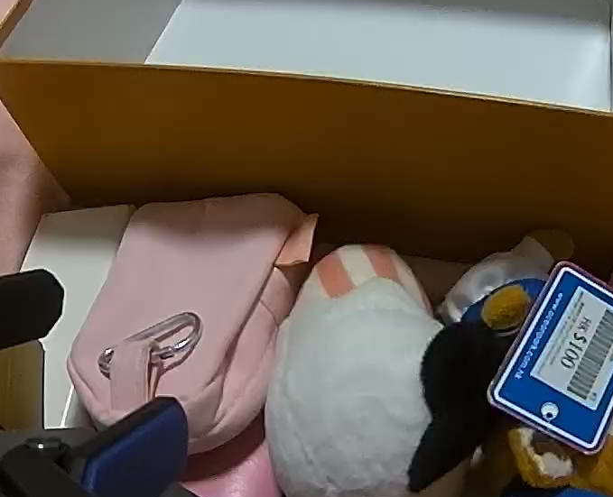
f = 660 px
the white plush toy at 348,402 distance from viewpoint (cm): 22
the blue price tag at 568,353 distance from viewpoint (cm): 20
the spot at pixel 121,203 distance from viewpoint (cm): 35
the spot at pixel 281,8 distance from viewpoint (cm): 42
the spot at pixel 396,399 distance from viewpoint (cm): 21
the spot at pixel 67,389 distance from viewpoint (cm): 27
